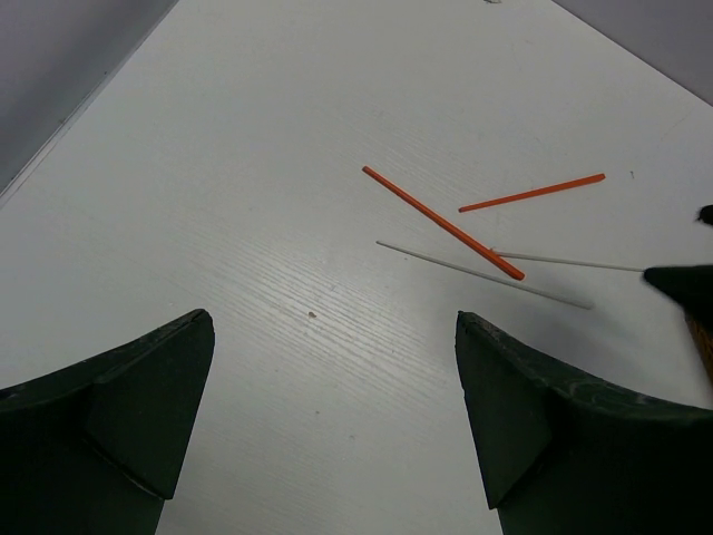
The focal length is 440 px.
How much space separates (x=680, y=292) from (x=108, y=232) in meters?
0.412

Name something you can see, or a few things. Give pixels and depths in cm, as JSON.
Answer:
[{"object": "chopsticks", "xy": [443, 223], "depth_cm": 42.0}]

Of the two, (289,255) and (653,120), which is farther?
(653,120)

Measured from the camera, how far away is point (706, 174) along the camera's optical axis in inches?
20.81

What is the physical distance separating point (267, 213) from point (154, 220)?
0.306 feet

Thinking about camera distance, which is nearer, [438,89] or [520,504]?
[520,504]

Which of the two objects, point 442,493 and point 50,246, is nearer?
point 50,246

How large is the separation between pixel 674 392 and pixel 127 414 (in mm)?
522

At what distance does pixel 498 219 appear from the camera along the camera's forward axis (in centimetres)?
43.9

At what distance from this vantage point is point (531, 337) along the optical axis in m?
0.416

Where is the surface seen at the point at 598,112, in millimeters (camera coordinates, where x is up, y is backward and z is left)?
(188, -510, -295)

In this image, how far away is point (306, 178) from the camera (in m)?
0.400

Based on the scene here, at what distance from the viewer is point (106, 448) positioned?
0.281 ft

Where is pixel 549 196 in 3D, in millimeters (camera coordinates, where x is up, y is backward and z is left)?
(80, -462, -214)

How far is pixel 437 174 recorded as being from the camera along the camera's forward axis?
17.10 inches

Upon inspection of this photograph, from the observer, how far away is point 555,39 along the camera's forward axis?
521 millimetres

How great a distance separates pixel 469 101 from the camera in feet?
1.530

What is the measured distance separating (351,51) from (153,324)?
32.6cm
